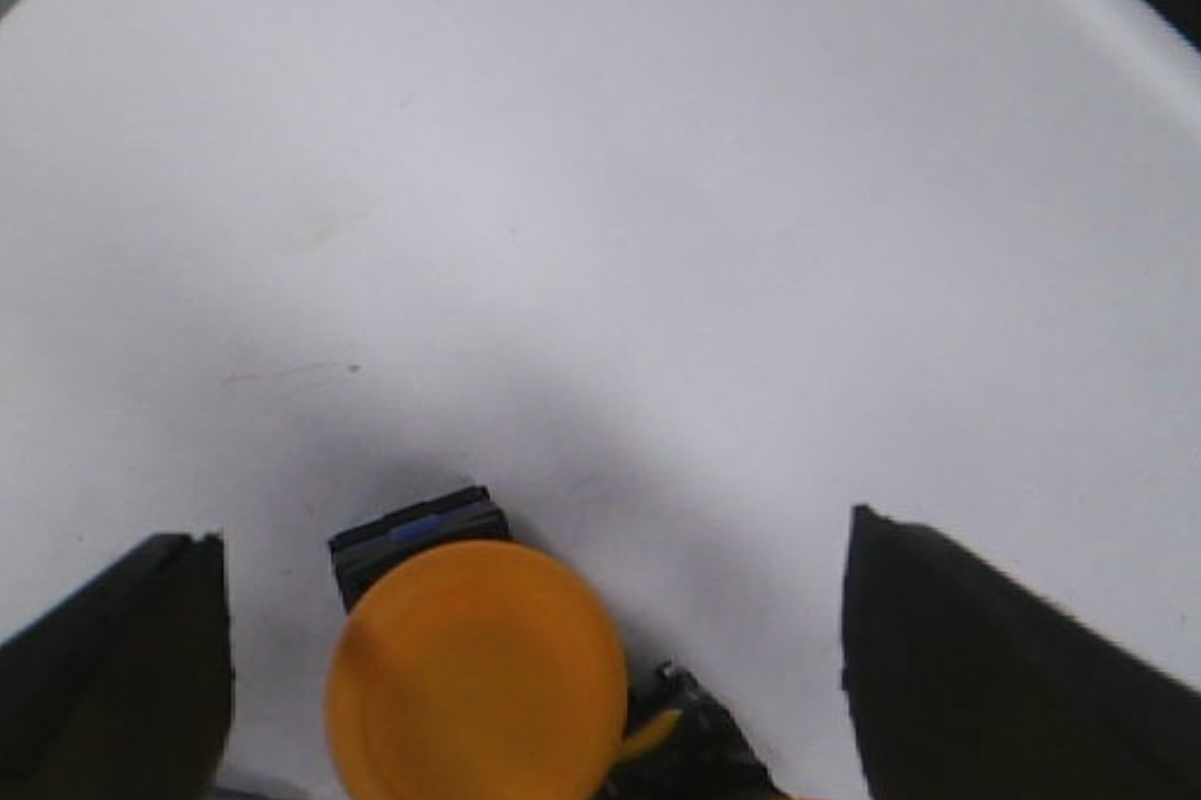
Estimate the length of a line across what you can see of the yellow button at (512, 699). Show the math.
Real size ~ 3.8 cm
Opposite edges: (327, 699), (623, 699)
Size in the image = 623 - 327 = 296 px
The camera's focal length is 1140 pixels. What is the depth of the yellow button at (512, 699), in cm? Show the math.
Distance from the camera = focal length * real size / size in the image = 1140 * 3.8 / 296 = 14.6 cm
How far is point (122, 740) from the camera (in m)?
0.089
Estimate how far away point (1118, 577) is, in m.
0.243
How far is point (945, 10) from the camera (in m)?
0.245
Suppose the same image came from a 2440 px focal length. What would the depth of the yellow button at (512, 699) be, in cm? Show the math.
Distance from the camera = focal length * real size / size in the image = 2440 * 3.8 / 296 = 31.3 cm
